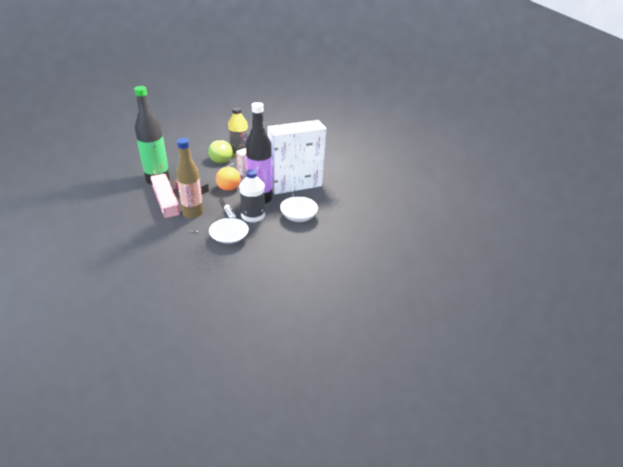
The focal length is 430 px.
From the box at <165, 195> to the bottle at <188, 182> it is 0.4 ft.
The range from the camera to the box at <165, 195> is 4.1 ft.
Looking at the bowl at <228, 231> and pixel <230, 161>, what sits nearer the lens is the bowl at <228, 231>.
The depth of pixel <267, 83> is 7.1 ft.
